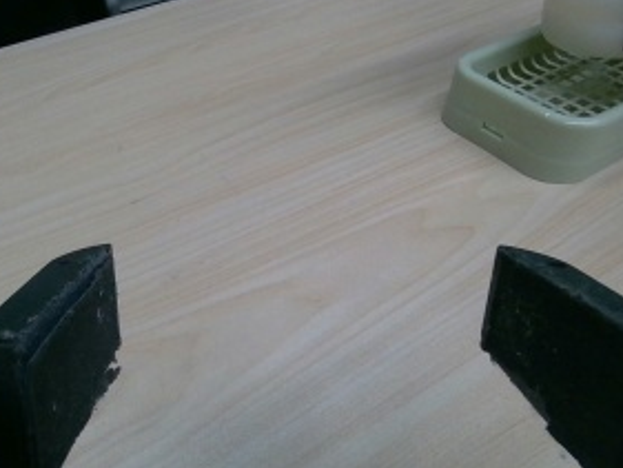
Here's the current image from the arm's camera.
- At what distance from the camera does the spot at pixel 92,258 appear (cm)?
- about 8.3 cm
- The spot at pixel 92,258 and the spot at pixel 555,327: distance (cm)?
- about 8.1 cm
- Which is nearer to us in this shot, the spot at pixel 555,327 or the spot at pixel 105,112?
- the spot at pixel 555,327
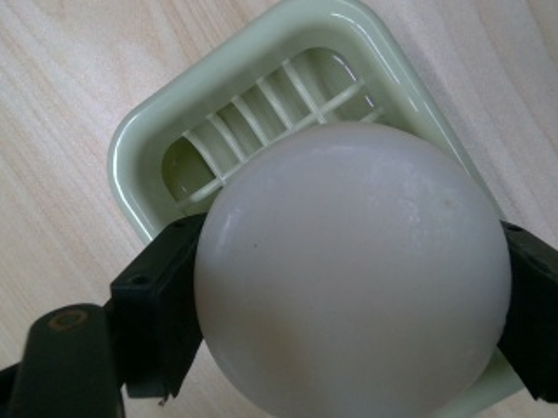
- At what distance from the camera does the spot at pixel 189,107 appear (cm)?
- about 10.2 cm
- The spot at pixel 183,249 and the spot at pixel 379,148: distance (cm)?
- about 4.5 cm
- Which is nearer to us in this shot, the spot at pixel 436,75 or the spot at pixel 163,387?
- the spot at pixel 163,387
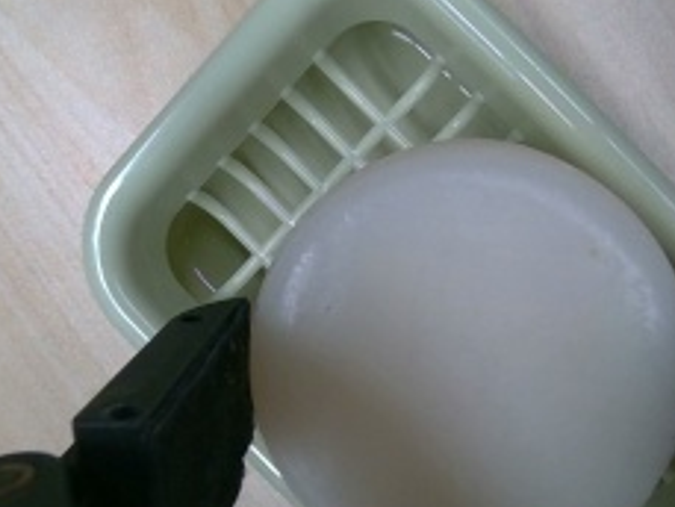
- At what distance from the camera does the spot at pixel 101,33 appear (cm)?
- about 15.0 cm
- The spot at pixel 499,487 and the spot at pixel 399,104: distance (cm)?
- about 7.6 cm
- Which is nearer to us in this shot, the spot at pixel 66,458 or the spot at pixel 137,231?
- the spot at pixel 66,458
